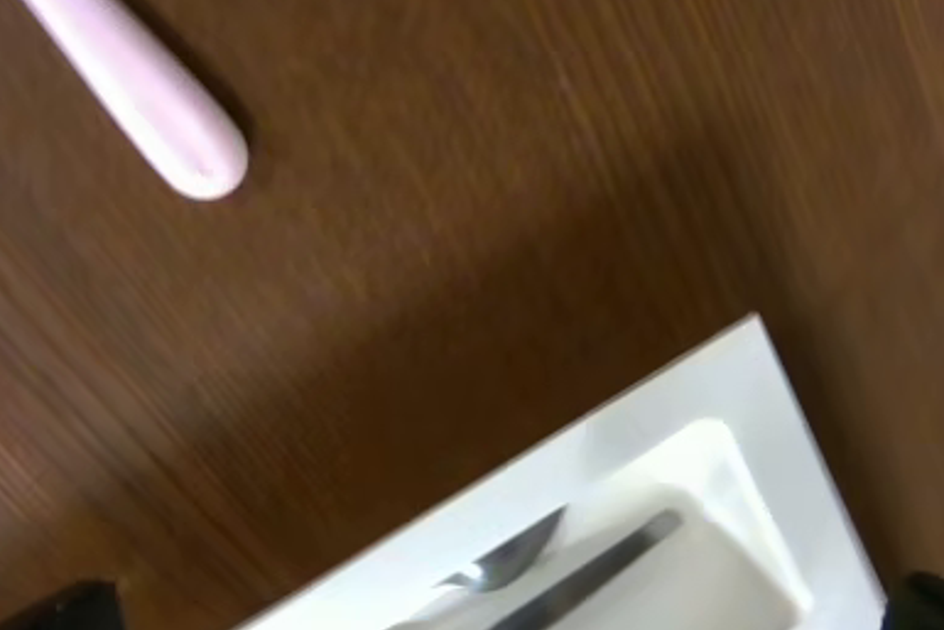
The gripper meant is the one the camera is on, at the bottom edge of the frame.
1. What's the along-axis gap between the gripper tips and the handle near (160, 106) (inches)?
Approximately 5.2 inches.
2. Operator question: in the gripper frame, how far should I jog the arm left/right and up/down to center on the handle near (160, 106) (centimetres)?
Move 8.7 centimetres to the left and 3.7 centimetres up.
